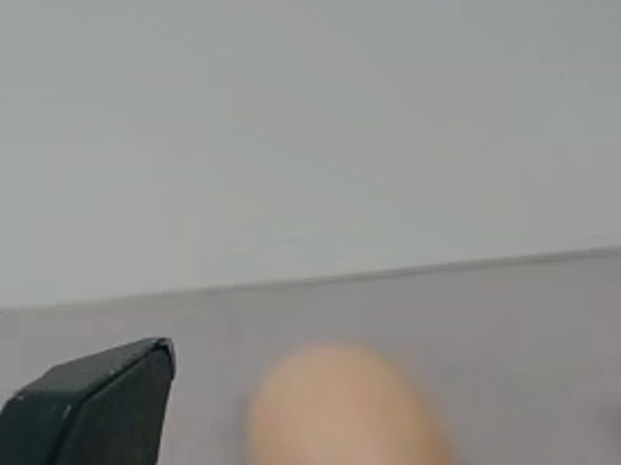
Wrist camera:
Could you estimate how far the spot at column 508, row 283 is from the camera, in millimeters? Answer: 245 mm from the camera.
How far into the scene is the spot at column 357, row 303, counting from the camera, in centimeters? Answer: Looks like 23.1 cm.
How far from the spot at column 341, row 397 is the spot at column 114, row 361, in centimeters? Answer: 8.4 cm or so.
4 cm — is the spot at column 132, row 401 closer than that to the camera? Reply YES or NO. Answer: NO
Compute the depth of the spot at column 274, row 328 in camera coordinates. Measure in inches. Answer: Roughly 8.7 in.
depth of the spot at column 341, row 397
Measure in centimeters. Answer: About 16.7 cm from the camera.
